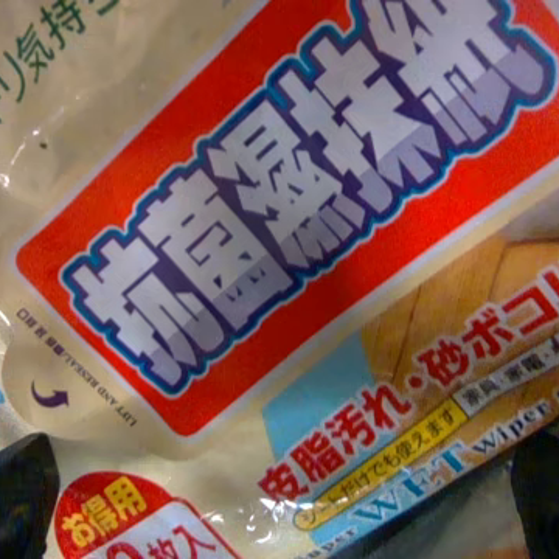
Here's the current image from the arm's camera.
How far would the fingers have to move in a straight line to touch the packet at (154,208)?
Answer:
Roughly 5.2 centimetres.
